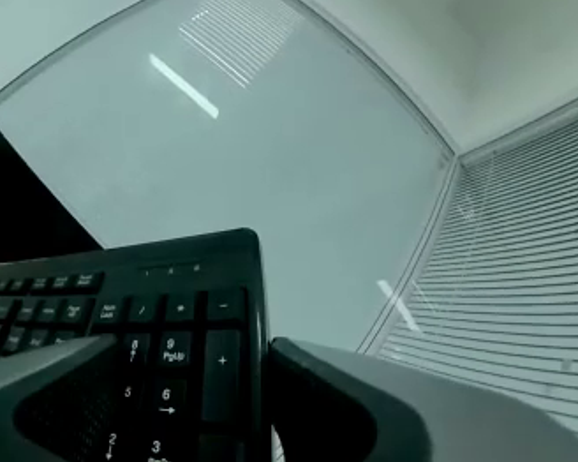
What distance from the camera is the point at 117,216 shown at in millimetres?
526

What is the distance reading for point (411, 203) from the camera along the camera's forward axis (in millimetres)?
947

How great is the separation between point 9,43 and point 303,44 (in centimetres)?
107.2

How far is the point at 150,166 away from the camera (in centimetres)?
58.5

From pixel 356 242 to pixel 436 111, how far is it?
0.796 m

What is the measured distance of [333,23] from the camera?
1035mm

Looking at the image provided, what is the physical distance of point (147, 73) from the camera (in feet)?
2.063

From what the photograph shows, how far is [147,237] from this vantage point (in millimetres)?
551

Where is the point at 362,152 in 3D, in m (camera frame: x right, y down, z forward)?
(0.248, -0.252, 0.898)

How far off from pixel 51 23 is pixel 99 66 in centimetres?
30.2

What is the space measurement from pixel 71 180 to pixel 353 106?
0.937 metres

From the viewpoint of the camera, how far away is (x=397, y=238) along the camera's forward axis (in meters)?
0.880

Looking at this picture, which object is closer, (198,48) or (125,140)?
(125,140)

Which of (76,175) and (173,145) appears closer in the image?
(76,175)

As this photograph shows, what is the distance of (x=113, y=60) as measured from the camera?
1.933 feet

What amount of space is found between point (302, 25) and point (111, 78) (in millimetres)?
802

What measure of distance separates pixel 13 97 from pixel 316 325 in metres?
1.064

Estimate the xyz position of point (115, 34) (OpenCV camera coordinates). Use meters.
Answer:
(-0.513, -0.651, 0.608)

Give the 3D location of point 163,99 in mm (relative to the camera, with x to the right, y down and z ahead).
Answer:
(-331, -372, 634)

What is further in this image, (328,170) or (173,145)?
(328,170)

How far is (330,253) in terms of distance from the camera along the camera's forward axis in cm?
75.6
